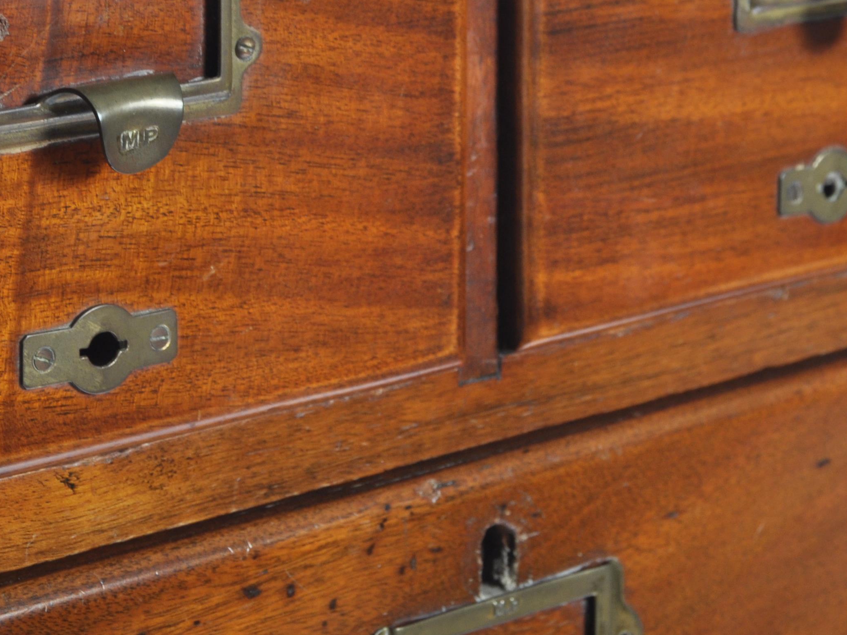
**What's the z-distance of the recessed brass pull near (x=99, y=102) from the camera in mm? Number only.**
707

